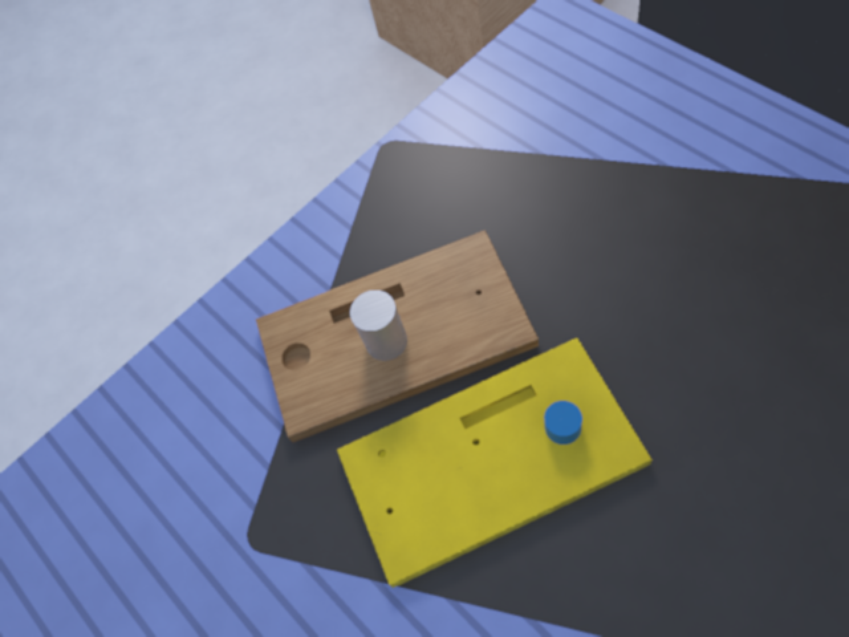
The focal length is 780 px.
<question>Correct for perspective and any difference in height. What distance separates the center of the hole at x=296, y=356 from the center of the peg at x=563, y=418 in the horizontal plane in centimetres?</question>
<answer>18.9 cm</answer>
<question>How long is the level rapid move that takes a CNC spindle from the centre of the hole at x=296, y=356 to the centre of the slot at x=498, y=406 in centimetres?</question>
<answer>14.6 cm</answer>
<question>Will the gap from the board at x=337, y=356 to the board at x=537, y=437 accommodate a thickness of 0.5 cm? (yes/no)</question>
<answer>yes</answer>
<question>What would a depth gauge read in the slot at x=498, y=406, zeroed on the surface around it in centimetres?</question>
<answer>0.5 cm</answer>
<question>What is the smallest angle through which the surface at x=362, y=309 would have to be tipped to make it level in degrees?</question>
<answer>0 deg</answer>
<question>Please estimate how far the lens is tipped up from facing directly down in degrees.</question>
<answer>29 deg</answer>
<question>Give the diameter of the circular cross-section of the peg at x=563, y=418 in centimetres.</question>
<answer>2.3 cm</answer>
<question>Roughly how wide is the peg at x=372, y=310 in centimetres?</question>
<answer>2.9 cm</answer>
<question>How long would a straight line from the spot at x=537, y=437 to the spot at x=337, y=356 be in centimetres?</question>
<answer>14.8 cm</answer>
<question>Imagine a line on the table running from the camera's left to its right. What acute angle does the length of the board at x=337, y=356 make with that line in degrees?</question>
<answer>19 deg</answer>
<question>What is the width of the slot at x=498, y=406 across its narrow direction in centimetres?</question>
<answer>0.9 cm</answer>
